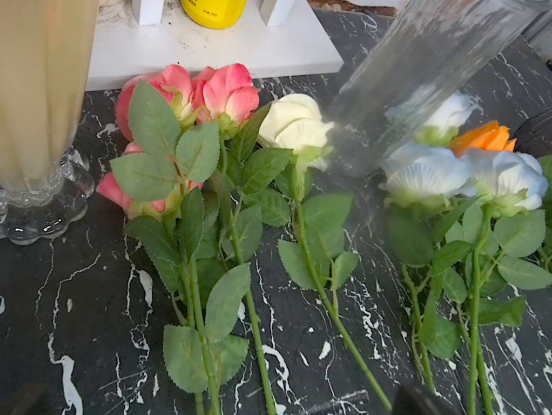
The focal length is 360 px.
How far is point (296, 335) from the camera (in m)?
0.290
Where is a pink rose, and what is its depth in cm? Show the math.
Location: (224, 91)
Edges: (193, 103), (257, 94)
Size in the image = sqrt((257 - 193)^2 + (103 - 94)^2) = 65 px
Physical size: about 5.9 cm
Depth = focal length * physical size / size in the image = 360 * 5.9 / 65 = 32.7 cm
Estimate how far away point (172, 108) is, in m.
0.299
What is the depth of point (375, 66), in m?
0.312
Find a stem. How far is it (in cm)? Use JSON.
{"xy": [318, 283], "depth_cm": 30.2}
